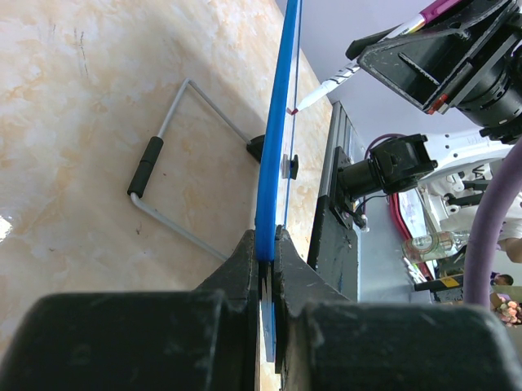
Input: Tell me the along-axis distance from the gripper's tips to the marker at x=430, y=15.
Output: 19.4 centimeters
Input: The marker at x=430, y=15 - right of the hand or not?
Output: Yes
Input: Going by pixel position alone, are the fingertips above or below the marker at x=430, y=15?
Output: Below
